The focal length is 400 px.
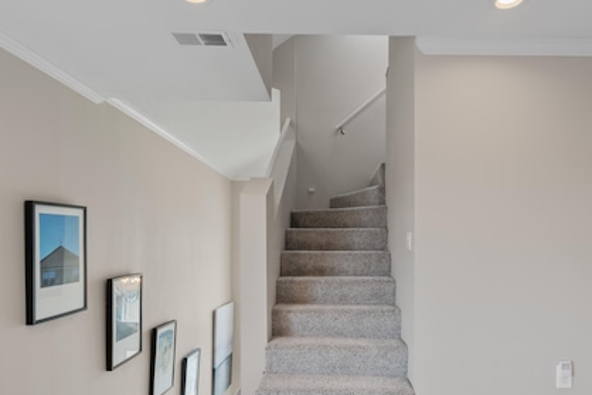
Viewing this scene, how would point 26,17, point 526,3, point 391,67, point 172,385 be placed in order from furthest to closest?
point 172,385, point 391,67, point 26,17, point 526,3

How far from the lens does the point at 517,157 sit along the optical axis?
82.7 inches

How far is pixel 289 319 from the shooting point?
2.66 m

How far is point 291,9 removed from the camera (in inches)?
76.3

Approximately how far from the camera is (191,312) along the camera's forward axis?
4404mm

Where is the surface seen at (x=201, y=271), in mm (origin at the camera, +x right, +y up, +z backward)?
(-1075, -876, -4744)

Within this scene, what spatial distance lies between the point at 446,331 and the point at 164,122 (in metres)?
2.88

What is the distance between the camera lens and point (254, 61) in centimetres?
248

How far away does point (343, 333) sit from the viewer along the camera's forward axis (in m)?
2.58

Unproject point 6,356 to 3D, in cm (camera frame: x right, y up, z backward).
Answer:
(-149, -83, -218)

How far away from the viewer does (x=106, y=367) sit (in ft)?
9.61

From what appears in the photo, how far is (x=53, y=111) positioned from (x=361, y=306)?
227 cm

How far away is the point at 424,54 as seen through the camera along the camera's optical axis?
87.5 inches

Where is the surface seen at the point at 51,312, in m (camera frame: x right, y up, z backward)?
(-1.39, -0.68, -2.42)

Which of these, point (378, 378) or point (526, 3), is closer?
point (526, 3)

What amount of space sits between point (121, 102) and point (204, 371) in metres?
3.24

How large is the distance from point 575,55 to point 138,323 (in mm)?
3534

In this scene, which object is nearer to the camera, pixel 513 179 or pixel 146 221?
pixel 513 179

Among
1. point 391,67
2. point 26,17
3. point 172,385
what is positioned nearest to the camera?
point 26,17

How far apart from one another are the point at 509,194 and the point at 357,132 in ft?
8.62

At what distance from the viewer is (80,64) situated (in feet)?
8.51

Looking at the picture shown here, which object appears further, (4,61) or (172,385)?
(172,385)

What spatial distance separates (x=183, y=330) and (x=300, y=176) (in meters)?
2.06
